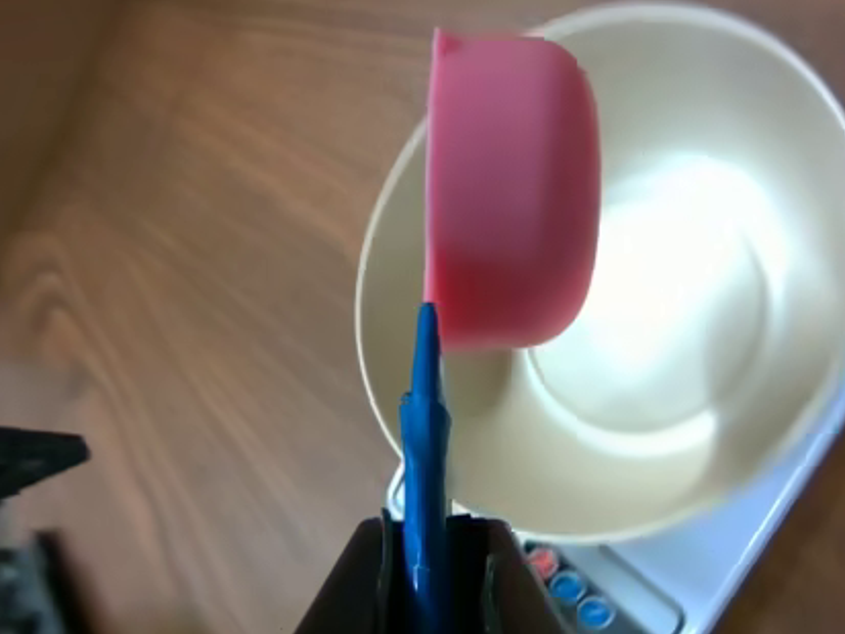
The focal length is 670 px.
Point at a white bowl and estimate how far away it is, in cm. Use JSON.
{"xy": [625, 420], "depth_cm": 24.5}
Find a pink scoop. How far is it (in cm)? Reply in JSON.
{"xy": [512, 107], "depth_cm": 12.7}
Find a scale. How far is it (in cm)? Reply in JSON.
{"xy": [639, 590], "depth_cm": 24.5}
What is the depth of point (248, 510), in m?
0.423
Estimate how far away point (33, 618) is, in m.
0.513
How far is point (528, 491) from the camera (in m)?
0.224
